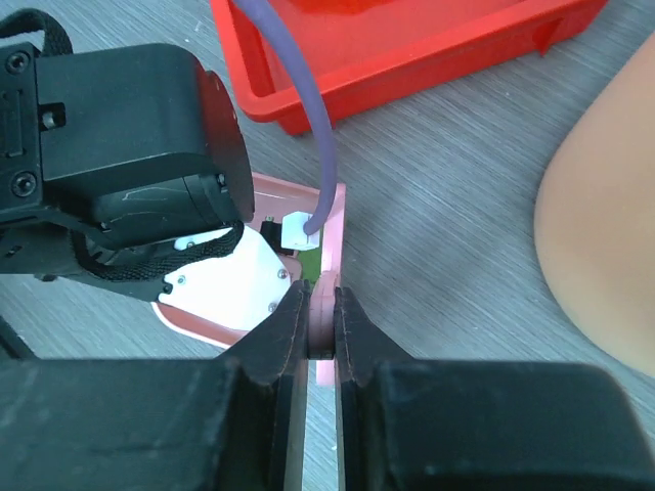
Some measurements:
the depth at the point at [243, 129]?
0.361m
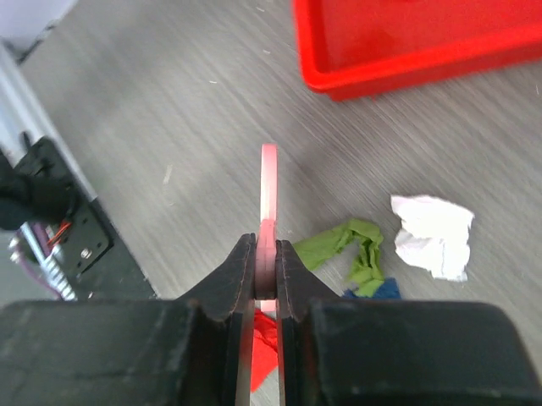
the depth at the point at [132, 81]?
0.436m
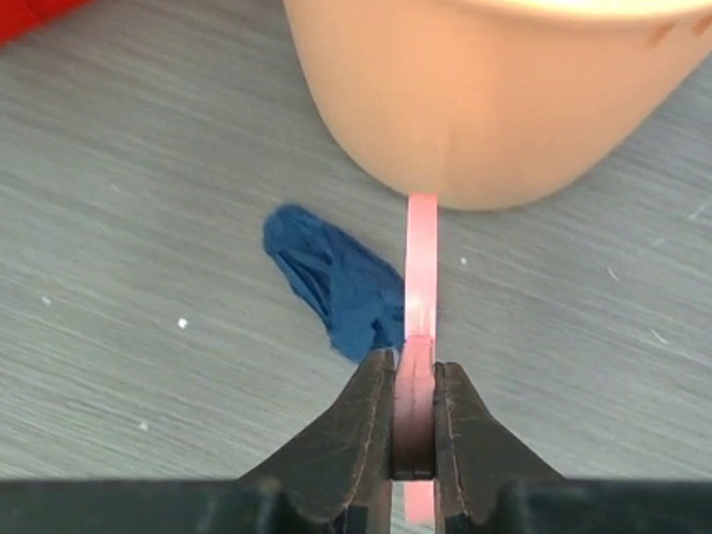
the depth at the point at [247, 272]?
0.402m
